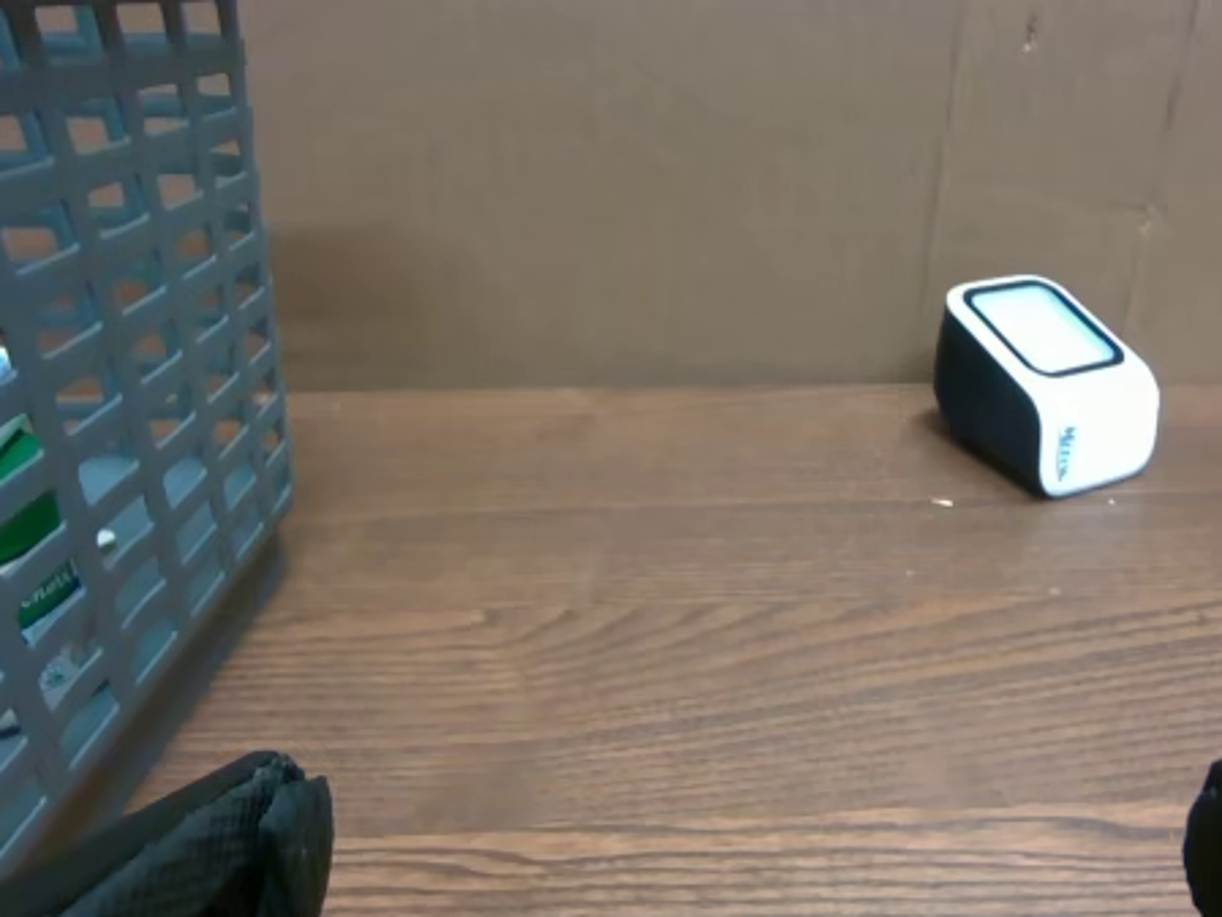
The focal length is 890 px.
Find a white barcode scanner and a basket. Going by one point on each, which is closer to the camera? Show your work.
White barcode scanner: at (1049, 395), depth ≈ 46.8 cm
Basket: at (118, 314), depth ≈ 26.3 cm
Depths: 26.3 < 46.8
Closer: basket
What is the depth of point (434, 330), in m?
0.607
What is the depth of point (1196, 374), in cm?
64.6
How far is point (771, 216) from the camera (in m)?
0.578
